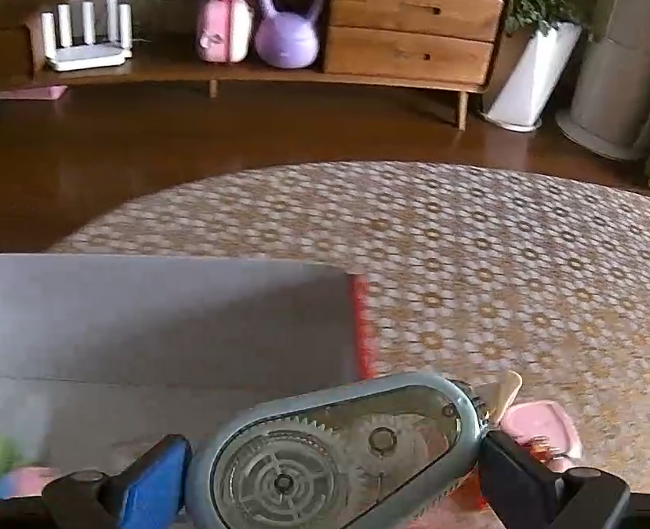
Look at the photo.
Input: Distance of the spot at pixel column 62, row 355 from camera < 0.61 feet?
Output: No.
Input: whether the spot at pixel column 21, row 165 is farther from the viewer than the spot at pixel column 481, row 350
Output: Yes.
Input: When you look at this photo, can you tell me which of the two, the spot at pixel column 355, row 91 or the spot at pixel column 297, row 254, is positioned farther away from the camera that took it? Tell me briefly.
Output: The spot at pixel column 355, row 91, by depth.
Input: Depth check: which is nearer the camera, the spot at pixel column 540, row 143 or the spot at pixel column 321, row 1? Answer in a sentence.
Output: That would be the spot at pixel column 321, row 1.
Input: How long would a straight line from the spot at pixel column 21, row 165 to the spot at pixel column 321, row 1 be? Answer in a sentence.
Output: It comes to 3.0 feet.
